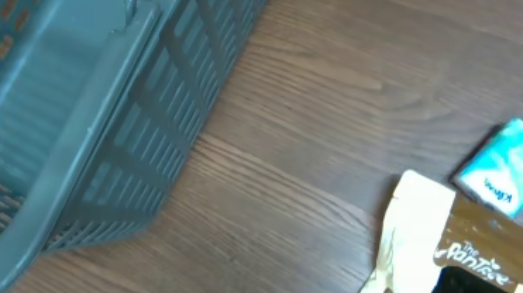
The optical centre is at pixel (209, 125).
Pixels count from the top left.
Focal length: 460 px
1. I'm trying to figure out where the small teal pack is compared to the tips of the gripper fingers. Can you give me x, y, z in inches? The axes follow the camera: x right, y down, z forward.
10.2, -0.2, 11.1
